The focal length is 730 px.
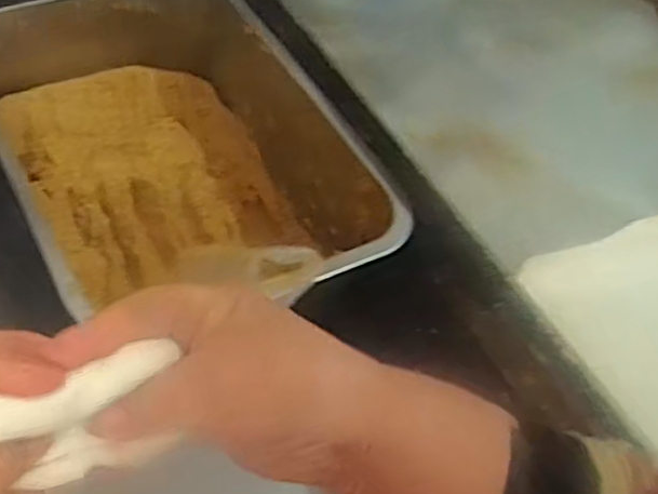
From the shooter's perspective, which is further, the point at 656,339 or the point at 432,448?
the point at 656,339

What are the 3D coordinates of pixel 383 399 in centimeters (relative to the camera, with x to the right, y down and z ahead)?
(1.8, 5.6, 28.8)

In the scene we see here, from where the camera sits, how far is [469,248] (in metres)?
0.529

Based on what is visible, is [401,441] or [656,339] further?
[656,339]

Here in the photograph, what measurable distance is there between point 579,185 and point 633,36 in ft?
0.918

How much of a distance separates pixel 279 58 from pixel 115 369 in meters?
0.410

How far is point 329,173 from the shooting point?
24.00 inches

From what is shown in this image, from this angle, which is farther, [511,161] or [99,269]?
[511,161]

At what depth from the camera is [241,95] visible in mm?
680

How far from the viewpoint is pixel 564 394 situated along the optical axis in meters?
0.502

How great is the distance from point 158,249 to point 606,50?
549 millimetres

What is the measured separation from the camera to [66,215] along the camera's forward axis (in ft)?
1.851

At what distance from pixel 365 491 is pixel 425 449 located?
0.101 feet

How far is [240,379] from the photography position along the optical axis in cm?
27.0

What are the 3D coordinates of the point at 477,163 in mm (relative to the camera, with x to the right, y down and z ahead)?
(108, -65, 603)

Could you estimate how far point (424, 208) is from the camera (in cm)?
55.3

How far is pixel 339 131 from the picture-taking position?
59.1cm

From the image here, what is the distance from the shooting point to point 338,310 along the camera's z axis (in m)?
0.629

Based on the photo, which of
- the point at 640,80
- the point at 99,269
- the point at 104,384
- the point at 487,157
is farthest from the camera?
the point at 640,80

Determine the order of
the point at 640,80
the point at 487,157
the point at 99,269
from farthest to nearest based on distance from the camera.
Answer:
the point at 640,80, the point at 487,157, the point at 99,269

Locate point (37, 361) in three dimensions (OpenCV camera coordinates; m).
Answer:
(-0.107, 0.043, 0.258)

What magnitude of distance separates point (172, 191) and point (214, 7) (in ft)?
0.583
